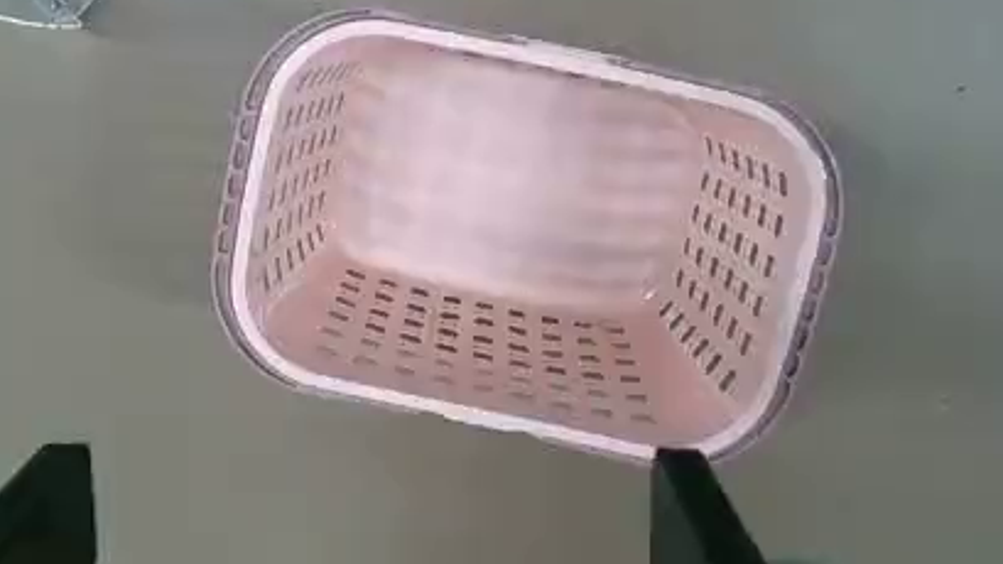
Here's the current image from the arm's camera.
Would you mind estimating how wide the pink basket is? Measure in millimeters.
Answer: Approximately 198mm.
Along the viewing direction, how far away is the pink basket? Measure in millimeters.
Answer: Approximately 647mm.
Please, the length of the pink basket? Measure in millimeters.
Answer: Approximately 299mm.
